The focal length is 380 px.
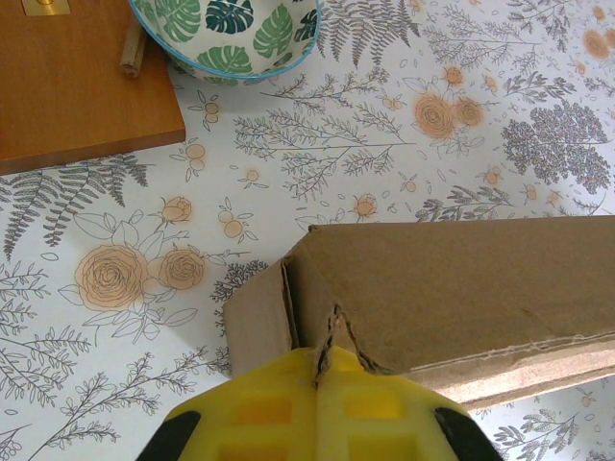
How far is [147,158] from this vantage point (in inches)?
9.90

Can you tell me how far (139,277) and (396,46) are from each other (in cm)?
29.6

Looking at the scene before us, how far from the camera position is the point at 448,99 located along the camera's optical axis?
351 millimetres

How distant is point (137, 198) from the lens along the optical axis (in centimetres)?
24.4

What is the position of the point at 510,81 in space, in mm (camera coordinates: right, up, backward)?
(208, 156, -386)

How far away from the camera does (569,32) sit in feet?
1.437

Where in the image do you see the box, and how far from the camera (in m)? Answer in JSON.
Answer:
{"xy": [452, 288], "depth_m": 0.101}

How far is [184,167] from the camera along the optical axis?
258 millimetres

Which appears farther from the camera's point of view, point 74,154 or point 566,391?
point 566,391

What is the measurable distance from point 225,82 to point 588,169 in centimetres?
38.0

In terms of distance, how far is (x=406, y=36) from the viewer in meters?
0.354

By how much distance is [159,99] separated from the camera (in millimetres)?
245

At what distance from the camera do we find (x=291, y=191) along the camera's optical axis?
0.279 m

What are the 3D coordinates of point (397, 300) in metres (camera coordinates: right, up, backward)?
(0.021, -0.017, -0.091)

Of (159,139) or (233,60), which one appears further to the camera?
(233,60)

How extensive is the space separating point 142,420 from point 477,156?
33.6 centimetres

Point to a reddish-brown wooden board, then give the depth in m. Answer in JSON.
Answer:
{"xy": [67, 86], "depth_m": 0.228}

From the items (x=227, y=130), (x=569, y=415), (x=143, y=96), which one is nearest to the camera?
(x=143, y=96)

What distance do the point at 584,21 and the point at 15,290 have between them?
62.8 centimetres
